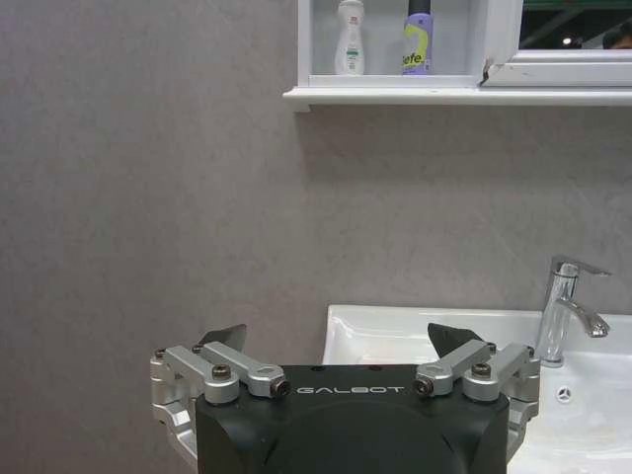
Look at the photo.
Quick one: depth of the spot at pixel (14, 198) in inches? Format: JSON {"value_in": 31.0}
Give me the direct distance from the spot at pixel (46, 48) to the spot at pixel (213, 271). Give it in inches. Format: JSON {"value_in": 20.5}
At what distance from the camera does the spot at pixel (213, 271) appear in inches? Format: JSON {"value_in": 31.0}
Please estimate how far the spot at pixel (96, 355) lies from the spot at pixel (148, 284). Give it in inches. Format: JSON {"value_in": 8.4}
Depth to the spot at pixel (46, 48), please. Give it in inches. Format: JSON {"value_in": 28.5}
